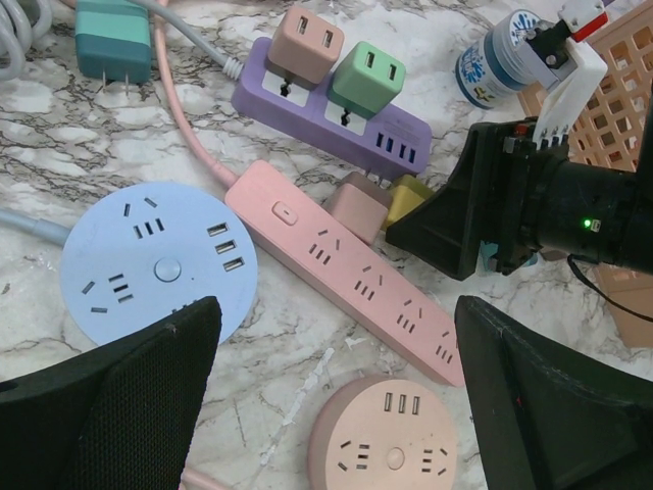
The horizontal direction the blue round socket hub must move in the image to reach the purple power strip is right.
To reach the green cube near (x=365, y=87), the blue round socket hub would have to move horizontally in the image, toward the right.
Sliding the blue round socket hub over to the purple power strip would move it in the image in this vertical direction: up.
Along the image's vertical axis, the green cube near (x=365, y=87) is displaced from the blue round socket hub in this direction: up.
